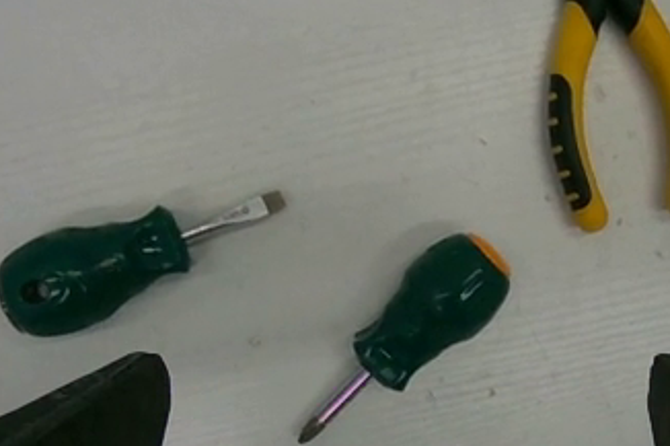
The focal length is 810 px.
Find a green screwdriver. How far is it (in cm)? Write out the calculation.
Position in the image: (453, 292)
Opposite edges: (300, 442), (493, 249)
Size in the image = √((493 − 300)² + (442 − 249)²) = 273 px
Real size ≈ 9.9 cm
Distance = focal length × real size ÷ size in the image = 810 × 9.9 ÷ 273 = 29.4 cm
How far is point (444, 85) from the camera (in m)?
0.294
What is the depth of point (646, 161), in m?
0.308
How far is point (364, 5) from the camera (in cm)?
28.8
